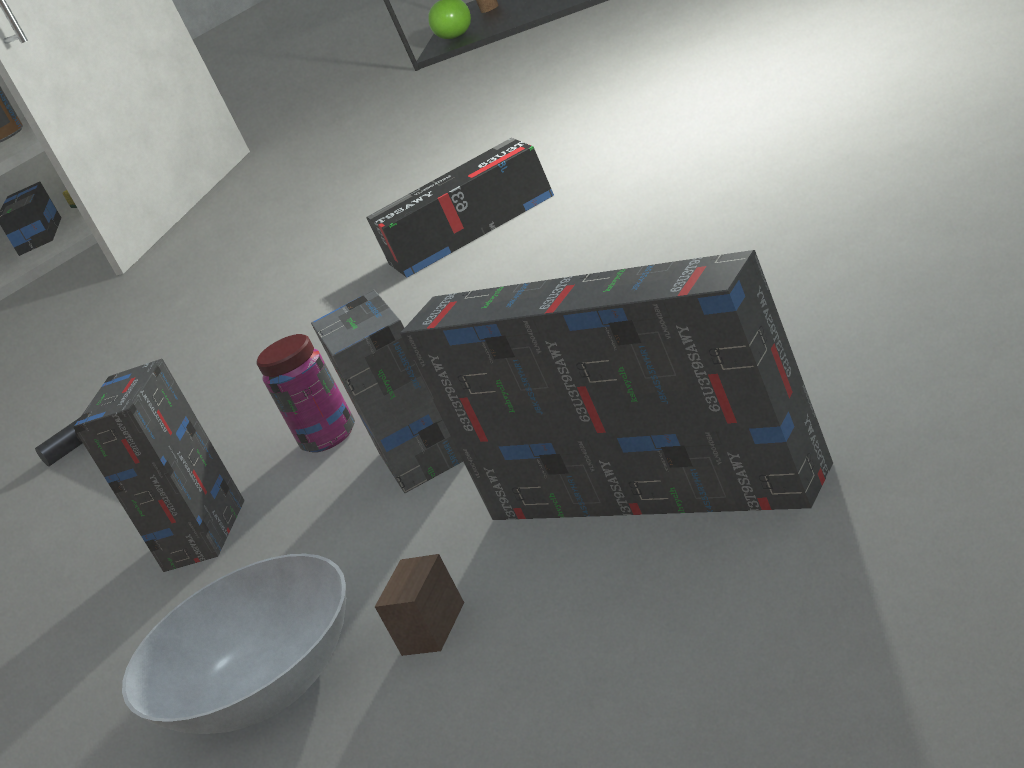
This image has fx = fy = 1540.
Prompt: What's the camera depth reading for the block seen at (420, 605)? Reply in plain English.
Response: Depth: 3.7 ft.

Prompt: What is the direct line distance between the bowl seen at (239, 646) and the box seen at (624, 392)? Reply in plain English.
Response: Somewhere around 1.3 ft.

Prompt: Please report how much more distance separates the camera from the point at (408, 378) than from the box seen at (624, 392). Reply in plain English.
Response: About 0.7 ft further away.

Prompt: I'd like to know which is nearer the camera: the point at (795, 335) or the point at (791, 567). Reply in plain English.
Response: Pretty sure it's the point at (791, 567).

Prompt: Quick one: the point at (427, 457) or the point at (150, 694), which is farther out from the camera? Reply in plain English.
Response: It would be the point at (427, 457).

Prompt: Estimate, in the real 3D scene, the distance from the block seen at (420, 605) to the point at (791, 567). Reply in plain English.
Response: Looks like 0.9 ft.

